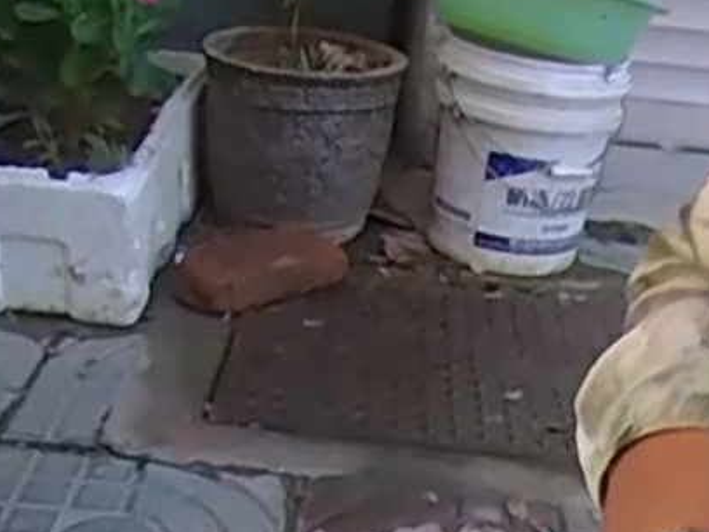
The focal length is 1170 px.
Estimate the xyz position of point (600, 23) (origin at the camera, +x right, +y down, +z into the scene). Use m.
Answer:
(0.325, -0.320, 1.564)

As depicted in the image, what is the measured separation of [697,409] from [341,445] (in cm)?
92.5

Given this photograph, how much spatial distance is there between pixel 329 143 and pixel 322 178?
5.4cm

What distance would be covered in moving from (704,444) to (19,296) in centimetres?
120.8

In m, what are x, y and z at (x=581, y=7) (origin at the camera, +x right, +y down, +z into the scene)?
(0.305, -0.347, 1.592)

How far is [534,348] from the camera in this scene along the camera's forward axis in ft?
4.796

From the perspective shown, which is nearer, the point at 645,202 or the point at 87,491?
the point at 87,491

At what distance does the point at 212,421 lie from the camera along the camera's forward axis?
1.232 m

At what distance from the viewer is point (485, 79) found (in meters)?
1.570

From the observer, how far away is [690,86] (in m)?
2.087

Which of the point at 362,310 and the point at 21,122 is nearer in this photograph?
the point at 21,122

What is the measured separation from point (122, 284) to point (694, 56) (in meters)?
1.159

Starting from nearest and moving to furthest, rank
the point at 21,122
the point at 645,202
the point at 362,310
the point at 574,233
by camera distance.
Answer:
the point at 21,122 < the point at 362,310 < the point at 574,233 < the point at 645,202

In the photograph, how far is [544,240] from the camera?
1.652 meters

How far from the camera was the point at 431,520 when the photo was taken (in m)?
1.099

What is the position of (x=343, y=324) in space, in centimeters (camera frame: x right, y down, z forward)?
(-1.4, 7.3, 147.1)

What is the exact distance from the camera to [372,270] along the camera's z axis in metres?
1.630

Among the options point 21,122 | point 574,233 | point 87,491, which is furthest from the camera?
point 574,233

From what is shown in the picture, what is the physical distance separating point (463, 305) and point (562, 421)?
11.35 inches

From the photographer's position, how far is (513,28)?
161.7cm

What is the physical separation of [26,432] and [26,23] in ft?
1.517

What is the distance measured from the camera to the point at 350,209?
168.9cm

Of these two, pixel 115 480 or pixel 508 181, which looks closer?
pixel 115 480
